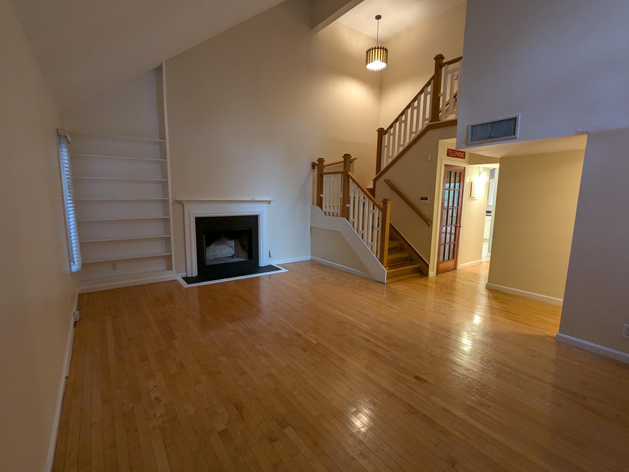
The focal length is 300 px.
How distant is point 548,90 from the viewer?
3.08 m

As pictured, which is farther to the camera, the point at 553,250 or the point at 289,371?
the point at 553,250

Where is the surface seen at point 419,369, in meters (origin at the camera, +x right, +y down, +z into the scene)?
(0.92, 1.17, 2.60)

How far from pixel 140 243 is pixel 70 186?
1328 millimetres

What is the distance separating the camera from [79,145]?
4.25m

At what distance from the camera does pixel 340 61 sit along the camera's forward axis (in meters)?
6.77

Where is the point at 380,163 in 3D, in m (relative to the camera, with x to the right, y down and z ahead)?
(1.44, -1.59, 6.51)

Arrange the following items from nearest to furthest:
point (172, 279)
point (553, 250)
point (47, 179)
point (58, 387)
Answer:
1. point (58, 387)
2. point (47, 179)
3. point (553, 250)
4. point (172, 279)

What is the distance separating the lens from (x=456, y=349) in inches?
116

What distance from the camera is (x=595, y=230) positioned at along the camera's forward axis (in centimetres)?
288

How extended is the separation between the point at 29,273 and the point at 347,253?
4696 millimetres

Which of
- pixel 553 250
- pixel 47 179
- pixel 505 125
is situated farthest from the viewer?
pixel 553 250

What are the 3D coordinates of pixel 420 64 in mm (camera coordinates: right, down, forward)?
(2443, -3950, 6828)

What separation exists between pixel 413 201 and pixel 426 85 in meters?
2.09

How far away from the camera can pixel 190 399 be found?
7.13 feet

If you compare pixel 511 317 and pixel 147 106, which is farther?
pixel 147 106

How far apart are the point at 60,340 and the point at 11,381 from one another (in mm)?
1438

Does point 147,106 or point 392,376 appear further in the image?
point 147,106

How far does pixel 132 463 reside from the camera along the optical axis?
5.45 ft

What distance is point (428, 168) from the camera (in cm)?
542

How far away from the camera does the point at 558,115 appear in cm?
303

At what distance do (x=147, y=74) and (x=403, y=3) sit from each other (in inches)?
205

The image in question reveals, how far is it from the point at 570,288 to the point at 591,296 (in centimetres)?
18
